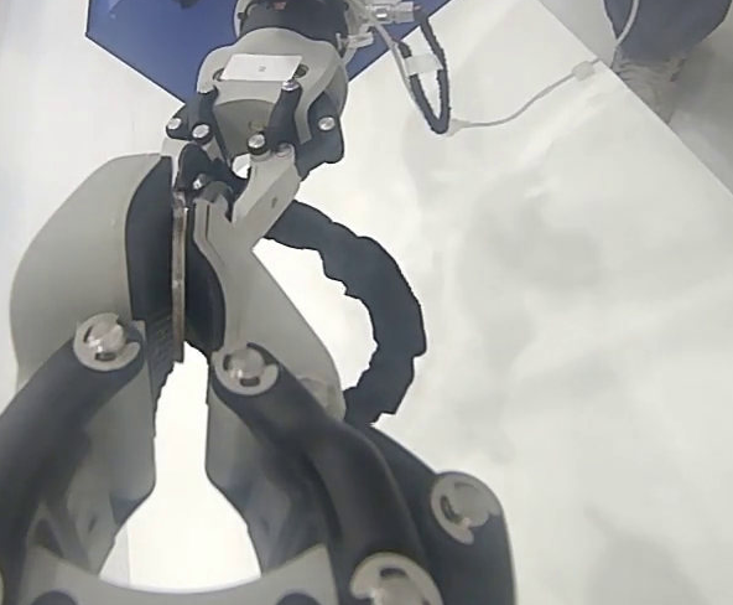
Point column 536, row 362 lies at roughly 0.46 m from the camera.
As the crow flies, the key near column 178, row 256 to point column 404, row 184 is 0.47 m.
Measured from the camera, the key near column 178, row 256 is 0.11 m away.
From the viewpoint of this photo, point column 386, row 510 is 0.08 m away.
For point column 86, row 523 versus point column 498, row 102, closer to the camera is point column 86, row 523.
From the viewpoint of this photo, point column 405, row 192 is 0.56 m away.
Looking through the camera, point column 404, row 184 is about 0.57 m away.
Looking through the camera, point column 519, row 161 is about 0.51 m away.
